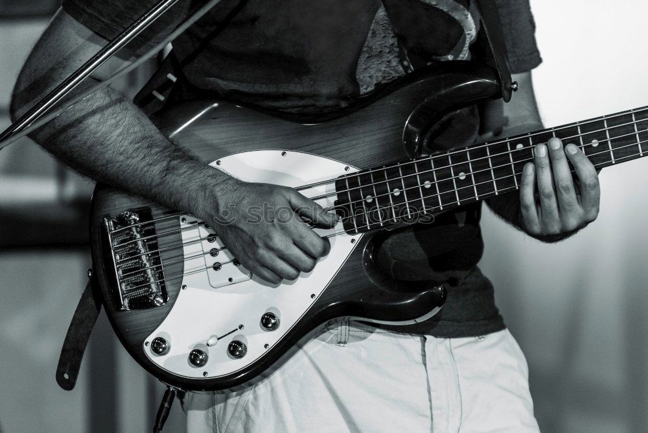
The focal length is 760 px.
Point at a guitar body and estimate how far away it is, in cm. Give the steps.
Location: (217, 283)
Edges: (123, 341), (489, 69)
Apparent size = sqrt((489 - 123)^2 + (341 - 69)^2) = 456 px
Physical size ≈ 49.6 cm
Depth = focal length * physical size / apparent size = 760 * 49.6 / 456 = 82.7 cm
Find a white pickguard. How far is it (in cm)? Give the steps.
Location: (245, 294)
Edges: (185, 376), (323, 158)
Apparent size = sqrt((323 - 185)^2 + (376 - 158)^2) = 258 px
Physical size ≈ 27.9 cm
Depth = focal length * physical size / apparent size = 760 * 27.9 / 258 = 82.2 cm
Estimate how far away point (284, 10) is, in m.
0.84
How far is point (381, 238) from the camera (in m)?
0.84
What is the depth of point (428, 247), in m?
0.86
